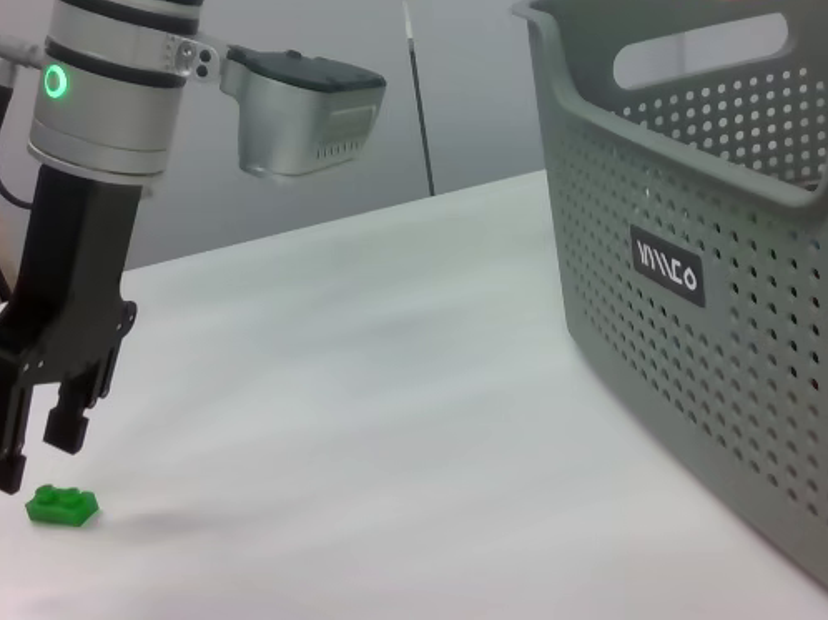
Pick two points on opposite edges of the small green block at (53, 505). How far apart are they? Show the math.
Physical size ≈ 3.5 cm
Opposite edges: (27, 502), (96, 510)
Size in the image = √((96 - 27)² + (510 - 502)²) = 69 px
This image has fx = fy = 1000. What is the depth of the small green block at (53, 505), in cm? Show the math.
Depth = focal length · physical size / size in the image = 1000 · 3.5 / 69 = 50.7 cm
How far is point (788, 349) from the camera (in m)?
0.354
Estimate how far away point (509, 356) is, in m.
0.586
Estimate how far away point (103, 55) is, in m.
0.383
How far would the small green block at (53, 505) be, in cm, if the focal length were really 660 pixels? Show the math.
Depth = focal length · physical size / size in the image = 660 · 3.5 / 69 = 33.5 cm
